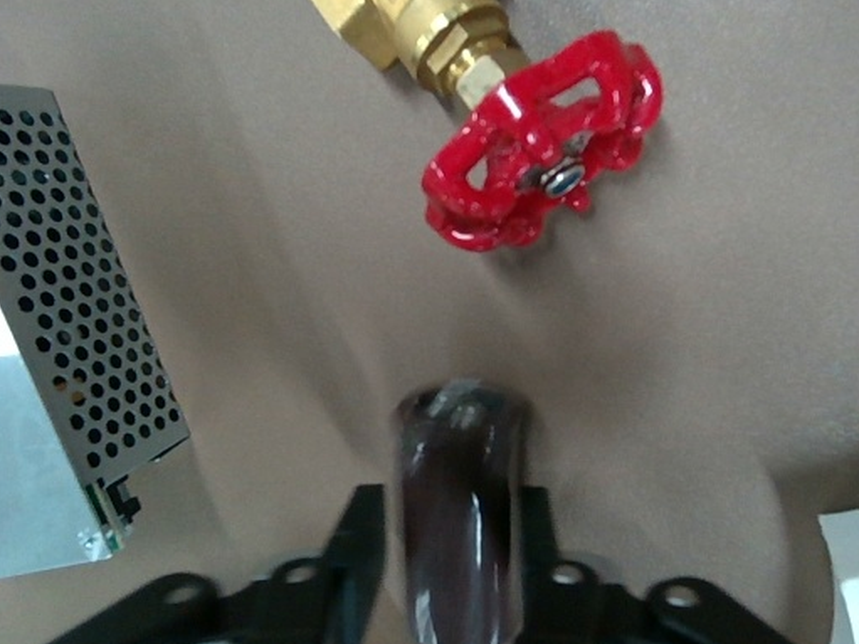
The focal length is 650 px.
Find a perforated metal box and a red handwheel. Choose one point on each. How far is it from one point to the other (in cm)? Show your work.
Perforated metal box: at (47, 327), depth ≈ 16.4 cm
Red handwheel: at (543, 142), depth ≈ 10.8 cm
Offset across the image ≈ 12.5 cm
Depth offset = 16.4 − 10.8 = 5.6 cm
Straight-line distance = √(offset across the image² + depth offset²) = √(12.5² + 5.6²) = 13.7 cm
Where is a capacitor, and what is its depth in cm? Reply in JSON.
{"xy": [459, 528], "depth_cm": 14.7}
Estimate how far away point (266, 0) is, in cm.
16.0
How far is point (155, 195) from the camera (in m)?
0.180
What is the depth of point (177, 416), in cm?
19.5
